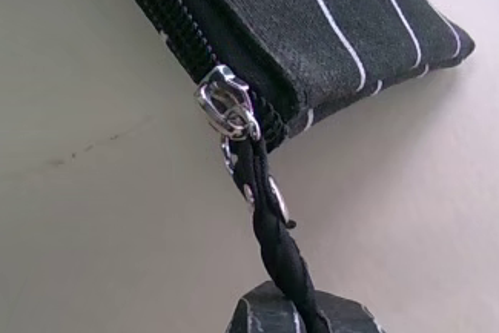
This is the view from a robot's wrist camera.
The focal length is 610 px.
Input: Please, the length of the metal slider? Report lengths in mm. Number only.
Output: 13
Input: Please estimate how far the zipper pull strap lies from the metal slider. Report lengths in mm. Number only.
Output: 26
